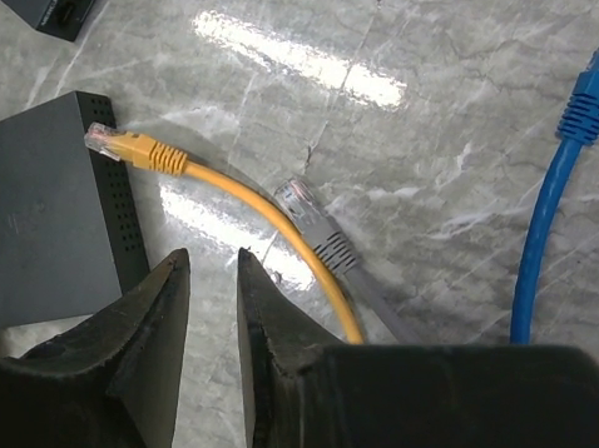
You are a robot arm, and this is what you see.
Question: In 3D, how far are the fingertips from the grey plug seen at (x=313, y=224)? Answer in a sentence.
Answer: The grey plug seen at (x=313, y=224) sits 6.8 cm from the gripper's fingertips.

